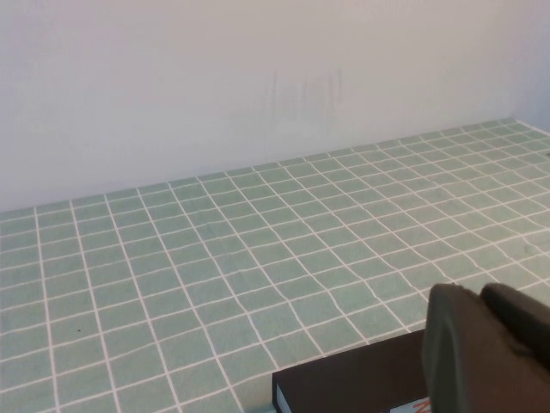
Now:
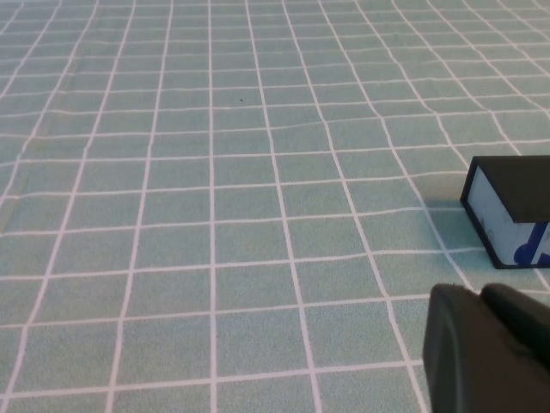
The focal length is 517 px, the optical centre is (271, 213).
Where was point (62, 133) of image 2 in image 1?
out of view
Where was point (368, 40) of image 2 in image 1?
[186, 235]
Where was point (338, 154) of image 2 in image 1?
[171, 375]
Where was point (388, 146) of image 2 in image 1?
[212, 356]
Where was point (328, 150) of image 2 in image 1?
[163, 372]
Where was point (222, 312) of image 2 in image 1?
out of view
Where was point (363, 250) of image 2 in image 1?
out of view
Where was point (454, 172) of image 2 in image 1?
[265, 373]
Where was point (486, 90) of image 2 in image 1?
[284, 275]
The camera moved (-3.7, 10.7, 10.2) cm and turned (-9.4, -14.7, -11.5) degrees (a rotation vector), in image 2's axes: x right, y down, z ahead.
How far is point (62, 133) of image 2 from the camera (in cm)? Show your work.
Same point in image 1: out of view, so can't triangulate
Depth by eye ≈ 44.3 cm
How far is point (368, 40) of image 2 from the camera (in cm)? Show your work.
Same point in image 1: (186, 235)
Lens distortion: small
Corrected for the turn = (186, 235) rotated by (9.4, 14.7, 11.5) degrees = (325, 146)
Parallax in y = 146 - 40 = 106 px
Pixels from centre = 146 - 213 = -67 px
Depth = (focal length × move down - pixels from centre × move ahead) / parallax = (517 × 10.7 - (-67) × 10.2) / 106 = (5531.9 - (-683.4)) / 106 = 6215.3 / 106 = 58.6 cm
